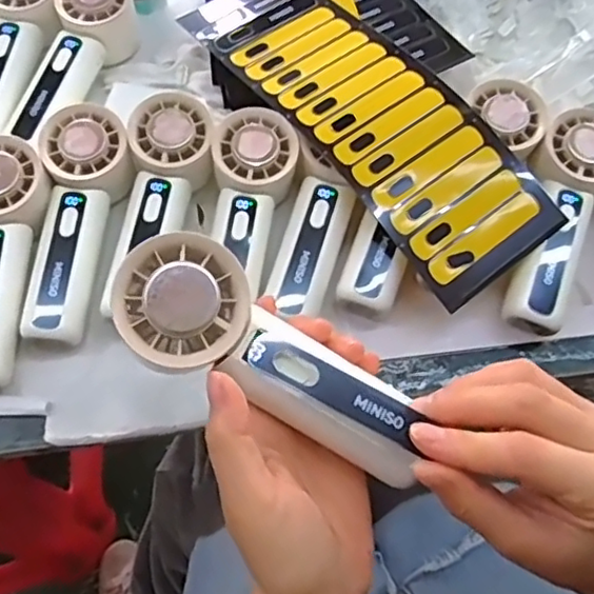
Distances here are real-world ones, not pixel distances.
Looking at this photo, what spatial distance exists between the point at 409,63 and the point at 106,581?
0.868 metres

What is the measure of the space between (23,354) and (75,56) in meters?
0.222

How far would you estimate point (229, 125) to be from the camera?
1.404ft

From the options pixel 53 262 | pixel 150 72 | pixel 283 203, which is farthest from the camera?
pixel 150 72

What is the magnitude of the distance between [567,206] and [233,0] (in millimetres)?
295

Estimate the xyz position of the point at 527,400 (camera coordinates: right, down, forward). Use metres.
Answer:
(0.092, 0.040, 0.267)

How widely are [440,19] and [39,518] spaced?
743mm

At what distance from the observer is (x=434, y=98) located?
44.1 centimetres

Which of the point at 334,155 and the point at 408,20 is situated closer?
the point at 334,155

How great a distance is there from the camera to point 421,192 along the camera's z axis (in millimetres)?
419

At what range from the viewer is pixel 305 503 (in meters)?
0.275

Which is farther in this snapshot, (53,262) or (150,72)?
(150,72)

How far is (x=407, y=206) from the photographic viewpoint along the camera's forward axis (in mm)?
414

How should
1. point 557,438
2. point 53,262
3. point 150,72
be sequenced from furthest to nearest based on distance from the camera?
point 150,72, point 53,262, point 557,438

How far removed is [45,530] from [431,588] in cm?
56.7

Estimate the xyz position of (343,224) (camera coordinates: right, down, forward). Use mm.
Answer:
(31, -49, 427)

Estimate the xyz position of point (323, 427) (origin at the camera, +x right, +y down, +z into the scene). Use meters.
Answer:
(0.012, 0.055, 0.289)

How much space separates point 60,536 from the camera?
0.937 m

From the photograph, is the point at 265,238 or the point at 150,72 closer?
the point at 265,238

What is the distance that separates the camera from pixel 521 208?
1.419ft

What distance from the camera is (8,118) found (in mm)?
459

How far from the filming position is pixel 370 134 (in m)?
0.424

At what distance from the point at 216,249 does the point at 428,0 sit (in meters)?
0.357
